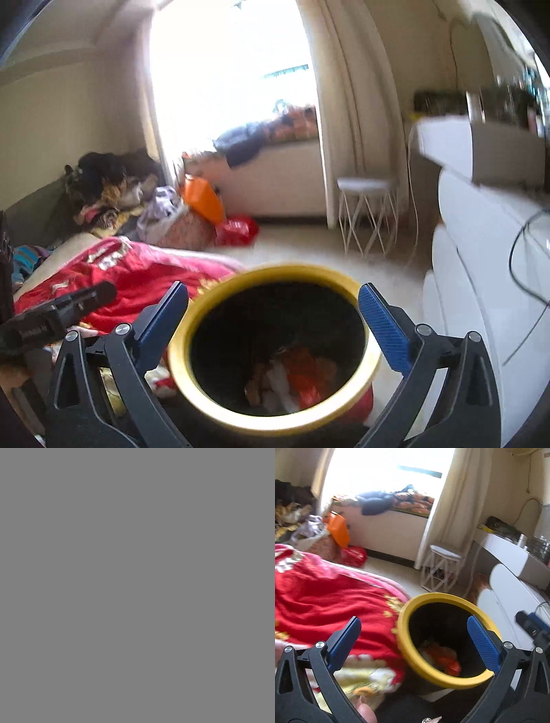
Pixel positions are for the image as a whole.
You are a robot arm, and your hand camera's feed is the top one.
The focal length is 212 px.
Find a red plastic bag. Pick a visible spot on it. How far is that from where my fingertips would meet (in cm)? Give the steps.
Where the fingertips would meet: at (276, 284), depth ≈ 12.9 cm
Red plastic bag: at (237, 230), depth ≈ 164.9 cm
Forward = object depth − fingertip depth = 164.9 − 12.9 = 152.0 cm
Right of the fingertips ≈ -28.7 cm
Down from the fingertips ≈ -1.1 cm
Total distance = √(forward² + right² + down²) = √(152.0² + (-28.7)² + (-1.1)²) = 154.7 cm
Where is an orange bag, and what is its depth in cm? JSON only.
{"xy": [203, 200], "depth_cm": 162.4}
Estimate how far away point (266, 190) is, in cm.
169.7
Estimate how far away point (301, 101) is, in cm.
140.8
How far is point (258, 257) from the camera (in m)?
1.424
